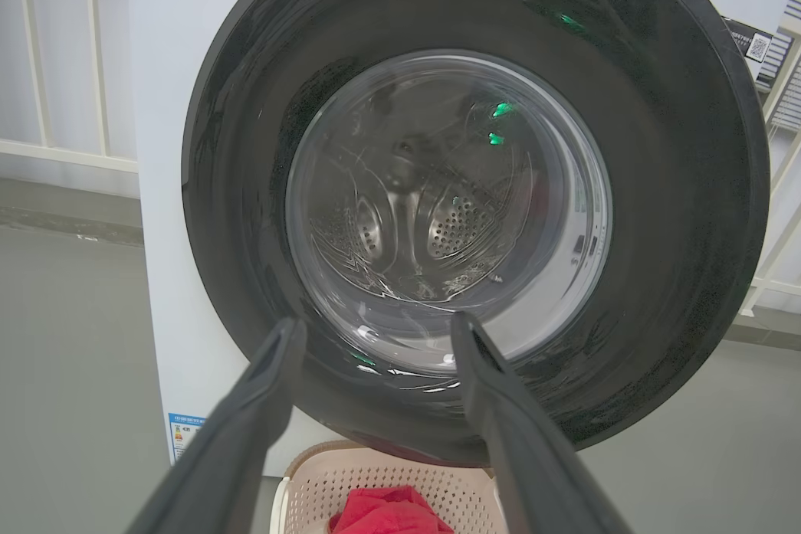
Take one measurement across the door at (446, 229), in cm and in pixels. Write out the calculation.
True size ~ 43.9 cm
Edges: (187, 229), (764, 229)
Size in the image = 764 - 187 = 577 px
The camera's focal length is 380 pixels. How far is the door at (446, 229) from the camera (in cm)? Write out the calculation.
Distance = focal length * true size / size in the image = 380 * 43.9 / 577 = 28.9 cm
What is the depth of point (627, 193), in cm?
27.4
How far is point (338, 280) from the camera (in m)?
0.412
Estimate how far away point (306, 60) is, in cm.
28.6
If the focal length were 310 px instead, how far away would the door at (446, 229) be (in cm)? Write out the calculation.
Distance = focal length * true size / size in the image = 310 * 43.9 / 577 = 23.6 cm
